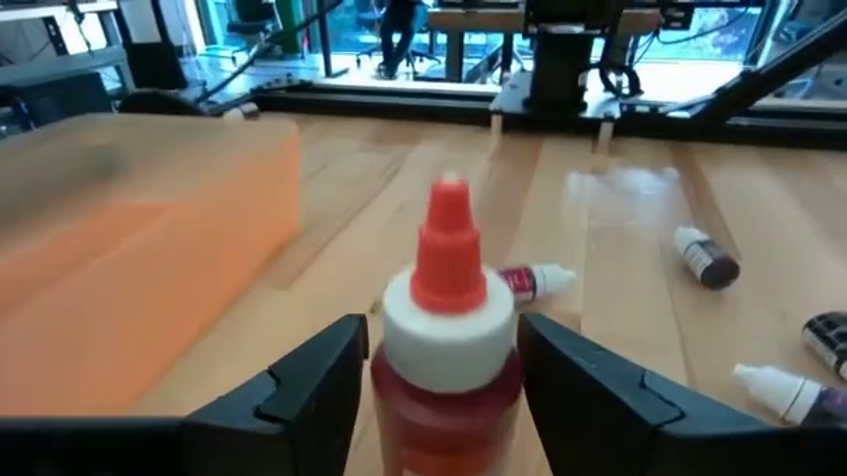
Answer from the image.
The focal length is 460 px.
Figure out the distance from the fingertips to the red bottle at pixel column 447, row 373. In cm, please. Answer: approximately 2.5 cm
